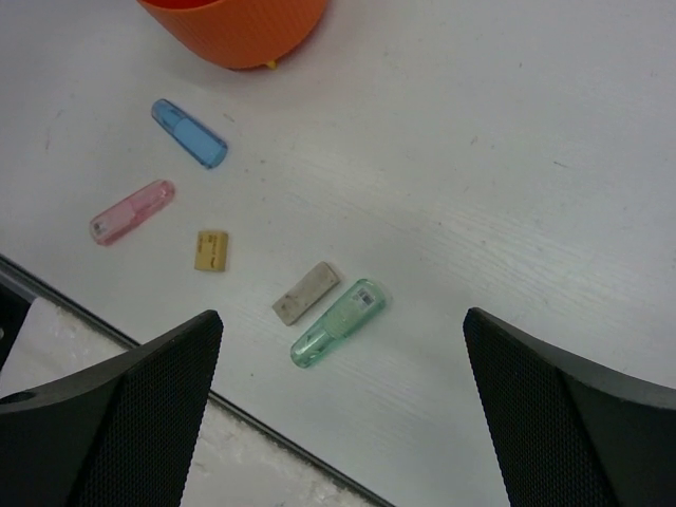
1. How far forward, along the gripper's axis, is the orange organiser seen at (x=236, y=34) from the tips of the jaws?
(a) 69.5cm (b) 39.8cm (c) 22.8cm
c
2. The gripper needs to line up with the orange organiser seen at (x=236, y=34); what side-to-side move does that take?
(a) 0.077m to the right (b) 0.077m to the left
b
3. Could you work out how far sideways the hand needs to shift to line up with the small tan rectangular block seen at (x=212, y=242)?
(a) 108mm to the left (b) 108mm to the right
a
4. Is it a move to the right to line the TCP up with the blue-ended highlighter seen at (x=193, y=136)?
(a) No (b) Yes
a
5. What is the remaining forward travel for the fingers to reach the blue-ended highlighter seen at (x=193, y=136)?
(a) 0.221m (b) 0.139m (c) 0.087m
a
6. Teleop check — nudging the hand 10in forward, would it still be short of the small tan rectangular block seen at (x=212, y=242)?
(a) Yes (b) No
b
